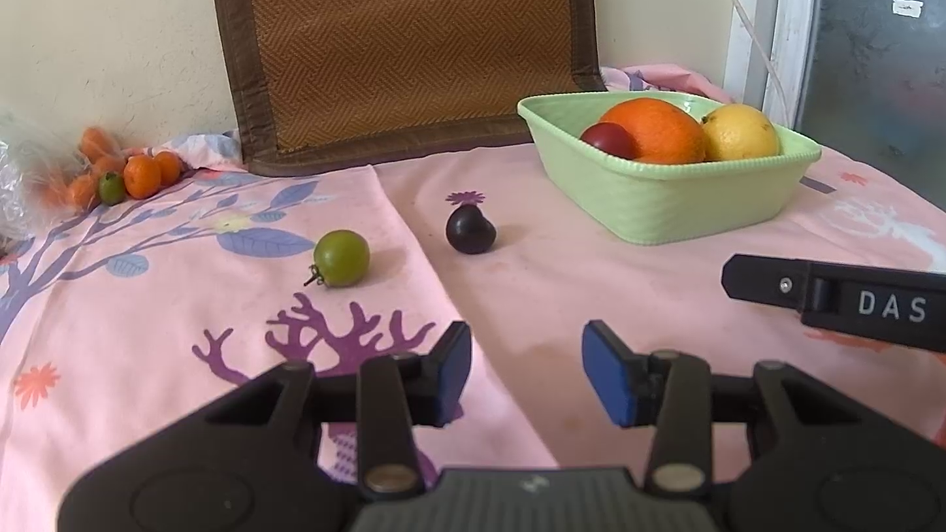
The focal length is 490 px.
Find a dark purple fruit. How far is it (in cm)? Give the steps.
Location: (470, 229)
Opposite edges: (453, 211), (485, 251)
Span in pixels = √((485 − 453)² + (251 − 211)²) = 51 px
Actual span ≈ 2.7 cm
Distance = focal length × actual span ÷ span in pixels = 490 × 2.7 ÷ 51 = 25.9 cm
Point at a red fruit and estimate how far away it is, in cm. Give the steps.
Location: (608, 138)
Opposite edges: (588, 128), (636, 150)
Span in pixels = √((636 − 588)² + (150 − 128)²) = 53 px
Actual span ≈ 3.0 cm
Distance = focal length × actual span ÷ span in pixels = 490 × 3.0 ÷ 53 = 27.7 cm
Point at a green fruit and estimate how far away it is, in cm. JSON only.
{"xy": [342, 257], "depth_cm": 21.6}
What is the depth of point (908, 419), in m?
0.148
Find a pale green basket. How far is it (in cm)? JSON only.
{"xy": [660, 207], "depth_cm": 25.0}
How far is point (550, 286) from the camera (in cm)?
23.1
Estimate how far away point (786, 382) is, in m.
0.083
